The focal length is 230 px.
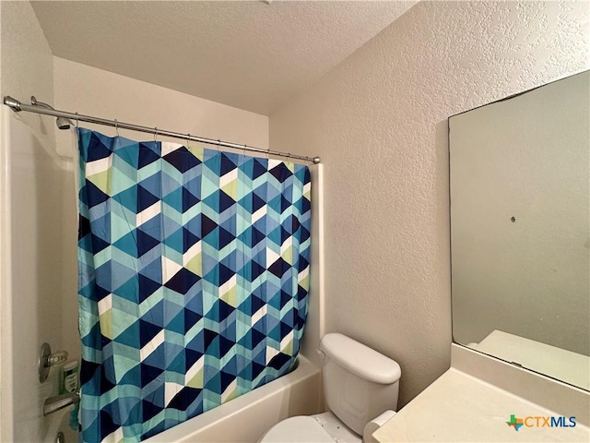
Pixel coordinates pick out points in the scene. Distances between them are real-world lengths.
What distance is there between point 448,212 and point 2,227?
1.49m

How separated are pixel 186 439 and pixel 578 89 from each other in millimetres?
1899

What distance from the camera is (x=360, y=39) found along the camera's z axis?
1.17m

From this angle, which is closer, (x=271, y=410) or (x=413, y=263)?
(x=413, y=263)

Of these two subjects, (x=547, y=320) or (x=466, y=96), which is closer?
(x=547, y=320)

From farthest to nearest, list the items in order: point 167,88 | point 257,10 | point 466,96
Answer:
point 167,88, point 257,10, point 466,96

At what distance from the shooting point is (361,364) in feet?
3.36

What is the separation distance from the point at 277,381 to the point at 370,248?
965 millimetres

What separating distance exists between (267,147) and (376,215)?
1.29m

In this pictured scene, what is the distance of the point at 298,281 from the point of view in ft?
4.81

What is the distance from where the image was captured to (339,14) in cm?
103

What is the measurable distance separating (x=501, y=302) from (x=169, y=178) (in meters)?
1.41

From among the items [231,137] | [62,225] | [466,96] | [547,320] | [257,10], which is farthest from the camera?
[231,137]

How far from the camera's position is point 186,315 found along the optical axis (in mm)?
1080

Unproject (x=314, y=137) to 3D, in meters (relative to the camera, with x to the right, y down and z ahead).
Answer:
(0.13, -0.56, 1.52)

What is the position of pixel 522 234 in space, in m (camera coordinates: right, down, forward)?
(0.76, 0.04, 0.75)

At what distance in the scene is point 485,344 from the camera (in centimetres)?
82

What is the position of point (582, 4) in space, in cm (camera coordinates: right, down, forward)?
(81, -61, 64)

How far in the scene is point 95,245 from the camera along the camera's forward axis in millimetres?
885

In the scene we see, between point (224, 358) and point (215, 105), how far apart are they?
1.76m

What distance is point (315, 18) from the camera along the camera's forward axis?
105 cm

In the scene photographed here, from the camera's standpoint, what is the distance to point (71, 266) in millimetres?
1269

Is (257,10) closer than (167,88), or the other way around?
(257,10)
